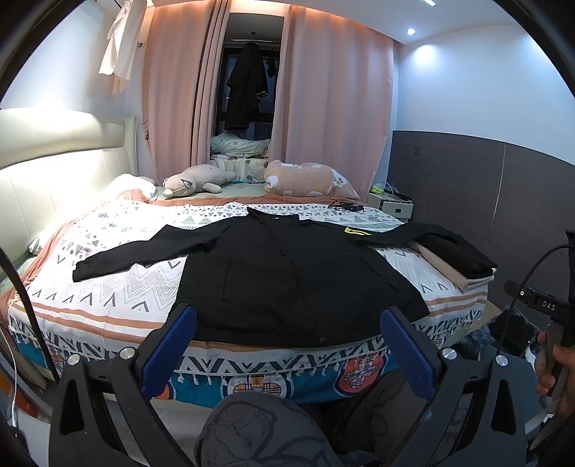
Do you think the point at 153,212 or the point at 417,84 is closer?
the point at 153,212

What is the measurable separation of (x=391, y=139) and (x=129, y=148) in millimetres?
2643

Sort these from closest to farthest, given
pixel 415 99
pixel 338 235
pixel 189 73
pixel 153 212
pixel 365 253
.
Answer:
pixel 365 253
pixel 338 235
pixel 153 212
pixel 189 73
pixel 415 99

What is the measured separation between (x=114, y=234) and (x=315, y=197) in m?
1.185

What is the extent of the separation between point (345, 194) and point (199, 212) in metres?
0.970

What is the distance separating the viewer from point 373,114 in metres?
1.788

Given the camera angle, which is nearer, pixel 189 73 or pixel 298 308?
pixel 298 308

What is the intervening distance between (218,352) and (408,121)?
2518mm

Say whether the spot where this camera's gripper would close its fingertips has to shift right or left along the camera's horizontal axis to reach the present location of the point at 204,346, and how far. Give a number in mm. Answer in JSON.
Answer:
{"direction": "left", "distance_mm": 140}

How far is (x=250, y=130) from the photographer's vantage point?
8.036ft

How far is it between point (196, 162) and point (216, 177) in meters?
0.370

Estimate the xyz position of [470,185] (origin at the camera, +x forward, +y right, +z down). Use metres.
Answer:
(1.206, 1.414, -0.451)

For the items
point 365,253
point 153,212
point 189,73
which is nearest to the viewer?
point 365,253

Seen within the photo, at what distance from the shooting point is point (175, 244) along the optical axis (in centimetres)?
63.5

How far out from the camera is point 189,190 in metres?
1.367

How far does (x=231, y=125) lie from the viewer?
1.989m

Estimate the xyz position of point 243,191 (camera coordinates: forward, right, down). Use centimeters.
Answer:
(152.8, -30.0, -37.6)

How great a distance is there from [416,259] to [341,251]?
28.0 centimetres

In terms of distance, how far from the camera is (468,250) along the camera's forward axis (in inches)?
19.80

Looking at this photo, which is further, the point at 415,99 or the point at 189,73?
the point at 415,99

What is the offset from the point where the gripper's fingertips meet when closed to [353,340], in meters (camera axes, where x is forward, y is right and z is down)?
(0.243, 0.128, 0.146)

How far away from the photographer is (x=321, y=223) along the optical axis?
3.059 ft

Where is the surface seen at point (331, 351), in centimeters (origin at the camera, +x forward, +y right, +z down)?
(40.0, 9.3, 21.5)

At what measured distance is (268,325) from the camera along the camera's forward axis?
376 millimetres

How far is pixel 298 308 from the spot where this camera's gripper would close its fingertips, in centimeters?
30.4

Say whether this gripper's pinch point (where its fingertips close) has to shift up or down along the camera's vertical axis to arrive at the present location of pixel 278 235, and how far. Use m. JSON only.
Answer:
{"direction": "up", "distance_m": 0.064}

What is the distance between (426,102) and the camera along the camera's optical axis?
150.5 centimetres
